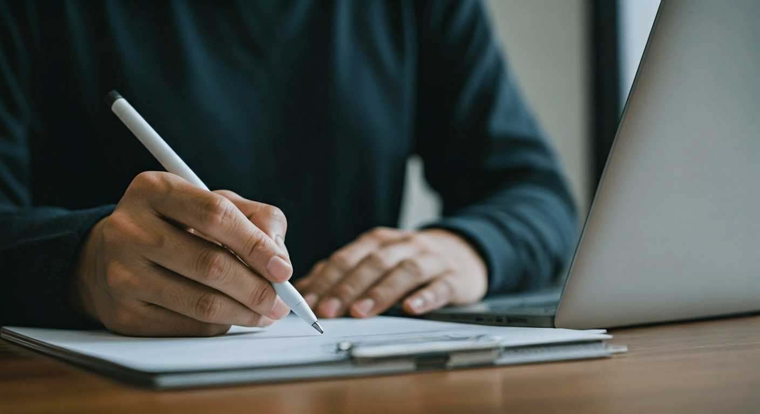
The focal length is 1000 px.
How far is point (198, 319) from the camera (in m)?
0.39
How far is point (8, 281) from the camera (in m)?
0.46
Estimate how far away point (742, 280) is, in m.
0.42
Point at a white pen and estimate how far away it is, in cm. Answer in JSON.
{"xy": [190, 177], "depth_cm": 41.2}
